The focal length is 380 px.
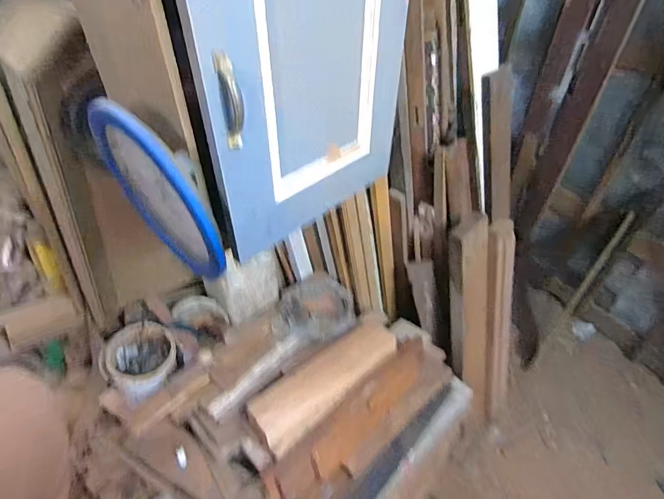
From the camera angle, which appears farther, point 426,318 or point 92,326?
point 426,318

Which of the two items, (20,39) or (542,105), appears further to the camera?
(542,105)

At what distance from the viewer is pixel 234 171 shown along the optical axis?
0.497 m

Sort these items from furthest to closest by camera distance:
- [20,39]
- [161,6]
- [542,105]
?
[542,105] → [20,39] → [161,6]

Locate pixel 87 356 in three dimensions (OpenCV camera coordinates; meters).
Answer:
(-0.847, 0.371, 1.314)

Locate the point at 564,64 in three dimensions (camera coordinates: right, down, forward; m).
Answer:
(1.049, -0.832, 1.706)

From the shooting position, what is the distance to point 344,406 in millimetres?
1122

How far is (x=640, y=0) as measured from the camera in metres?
1.419

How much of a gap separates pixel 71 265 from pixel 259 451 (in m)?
0.757

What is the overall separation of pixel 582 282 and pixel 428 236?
1211 millimetres

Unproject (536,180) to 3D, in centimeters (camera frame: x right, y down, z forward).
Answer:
(110.5, -37.0, 204.3)

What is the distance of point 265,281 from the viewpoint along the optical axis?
1273 millimetres

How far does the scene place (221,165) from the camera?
481mm

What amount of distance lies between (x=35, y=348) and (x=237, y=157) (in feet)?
3.853

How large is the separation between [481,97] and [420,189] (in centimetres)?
32.9

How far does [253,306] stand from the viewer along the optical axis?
1263 millimetres

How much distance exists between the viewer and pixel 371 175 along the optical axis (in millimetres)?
1135

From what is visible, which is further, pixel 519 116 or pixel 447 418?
pixel 519 116

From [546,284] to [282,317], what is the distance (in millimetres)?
1610

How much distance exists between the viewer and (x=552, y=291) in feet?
6.974

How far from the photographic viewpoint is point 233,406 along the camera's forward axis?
43.34 inches

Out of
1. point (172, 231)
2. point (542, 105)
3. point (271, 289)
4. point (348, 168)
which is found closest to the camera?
point (172, 231)

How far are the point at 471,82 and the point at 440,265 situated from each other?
0.598 metres
